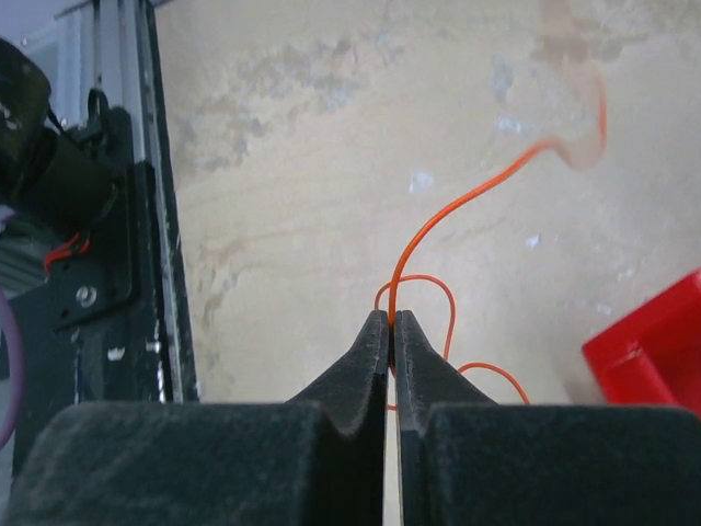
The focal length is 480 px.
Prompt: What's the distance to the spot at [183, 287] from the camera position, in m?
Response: around 0.347 meters

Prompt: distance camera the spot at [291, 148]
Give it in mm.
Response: around 367 millimeters

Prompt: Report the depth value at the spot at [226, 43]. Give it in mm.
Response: around 452 millimeters

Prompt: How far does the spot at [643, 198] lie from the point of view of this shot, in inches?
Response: around 10.1 inches

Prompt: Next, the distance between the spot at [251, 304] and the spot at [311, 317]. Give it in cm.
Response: around 4.6 centimeters

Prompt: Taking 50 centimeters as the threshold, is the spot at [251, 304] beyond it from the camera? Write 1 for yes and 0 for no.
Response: 0

